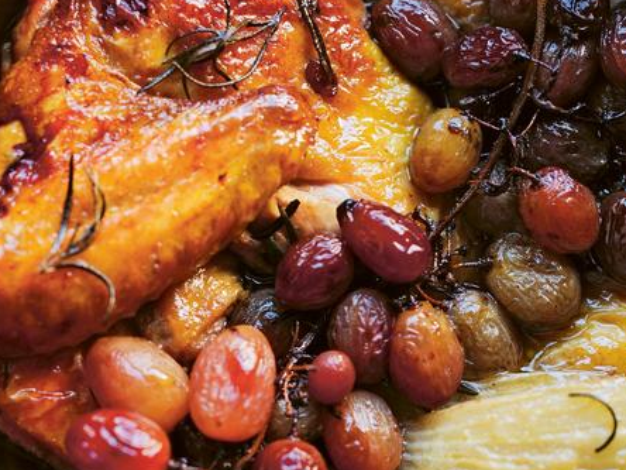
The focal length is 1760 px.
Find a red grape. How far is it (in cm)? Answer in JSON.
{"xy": [233, 384], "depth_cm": 33.7}
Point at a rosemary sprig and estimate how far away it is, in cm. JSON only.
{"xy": [79, 236], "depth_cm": 33.7}
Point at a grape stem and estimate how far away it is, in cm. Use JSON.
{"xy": [511, 117], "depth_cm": 36.1}
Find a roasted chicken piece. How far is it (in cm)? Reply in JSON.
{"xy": [165, 131], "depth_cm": 34.7}
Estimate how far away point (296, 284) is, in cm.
34.5
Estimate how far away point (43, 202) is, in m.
0.34
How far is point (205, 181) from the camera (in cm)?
34.5
